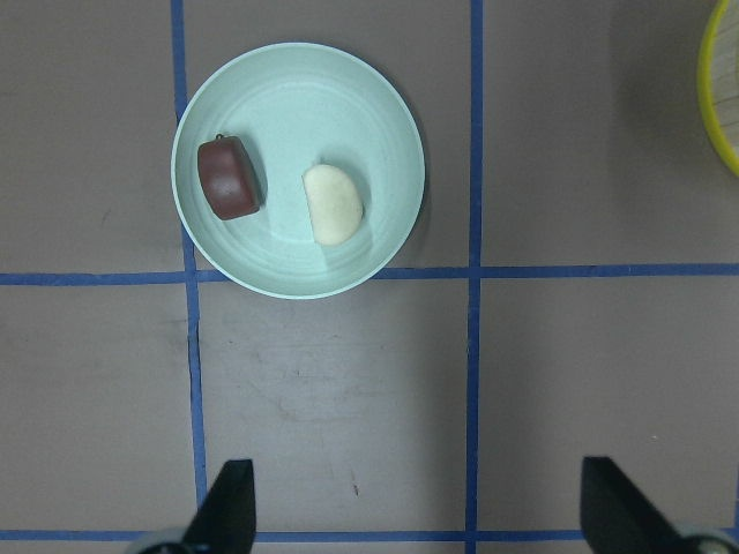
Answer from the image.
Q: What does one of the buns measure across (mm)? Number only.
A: 40
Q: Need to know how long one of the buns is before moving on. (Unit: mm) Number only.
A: 61
